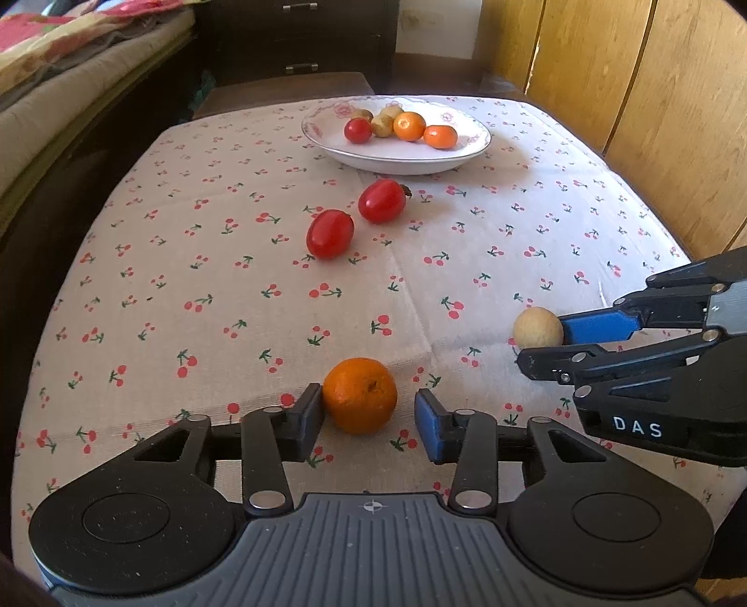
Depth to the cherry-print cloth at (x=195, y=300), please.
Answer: About 201 mm
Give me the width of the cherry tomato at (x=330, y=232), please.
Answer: About 28 mm
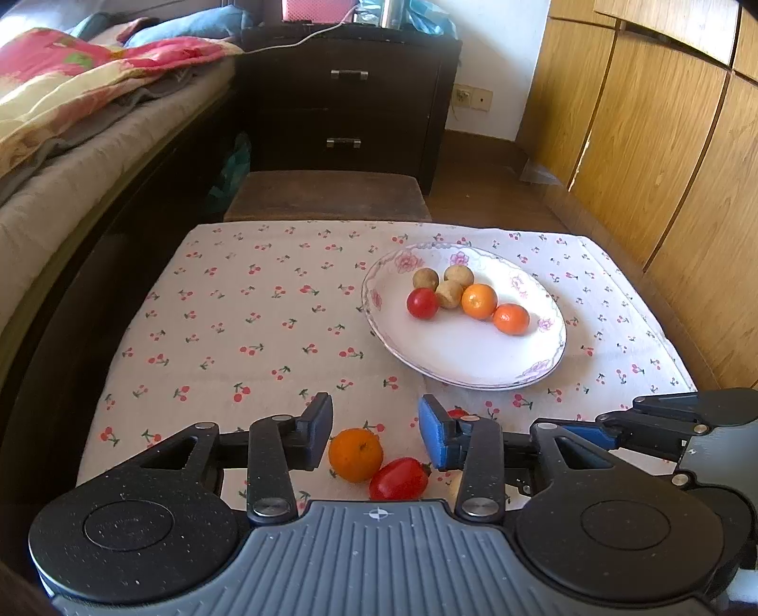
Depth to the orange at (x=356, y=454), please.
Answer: About 200 mm
